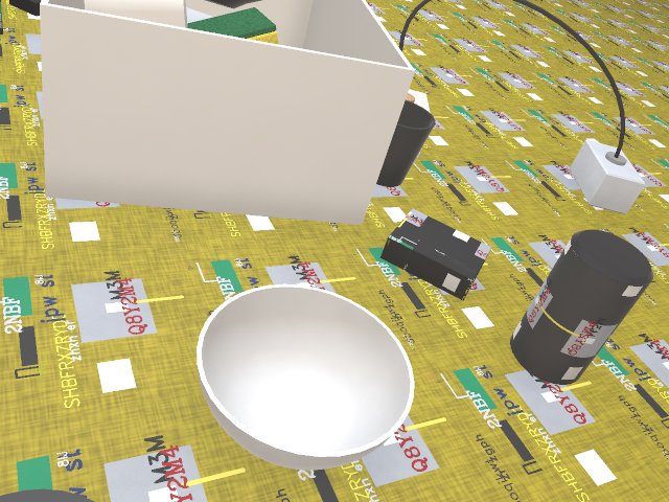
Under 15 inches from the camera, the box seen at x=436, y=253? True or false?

False

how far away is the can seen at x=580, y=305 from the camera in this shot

18.6 inches

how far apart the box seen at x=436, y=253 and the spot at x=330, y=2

15.5 inches

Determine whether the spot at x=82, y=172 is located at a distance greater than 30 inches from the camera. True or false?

False

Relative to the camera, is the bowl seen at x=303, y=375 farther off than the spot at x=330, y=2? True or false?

False

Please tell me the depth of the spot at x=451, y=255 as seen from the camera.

23.2 inches

